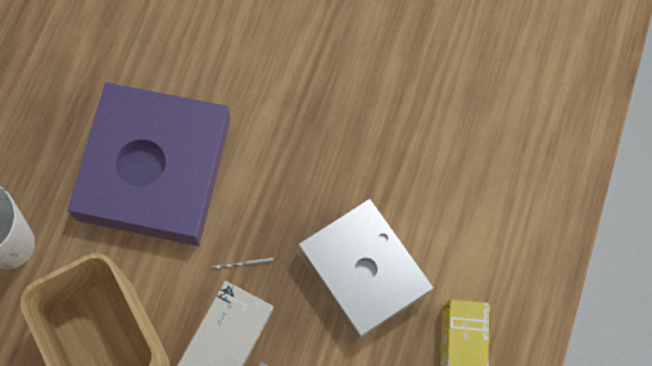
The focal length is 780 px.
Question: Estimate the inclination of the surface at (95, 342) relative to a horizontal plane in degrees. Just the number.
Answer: 0

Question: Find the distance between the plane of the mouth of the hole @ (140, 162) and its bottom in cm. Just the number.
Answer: 1.3

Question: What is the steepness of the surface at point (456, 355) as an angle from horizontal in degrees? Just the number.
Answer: 1

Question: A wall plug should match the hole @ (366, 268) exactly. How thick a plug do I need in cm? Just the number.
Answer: 1.7

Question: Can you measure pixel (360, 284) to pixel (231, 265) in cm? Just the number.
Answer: 10.4

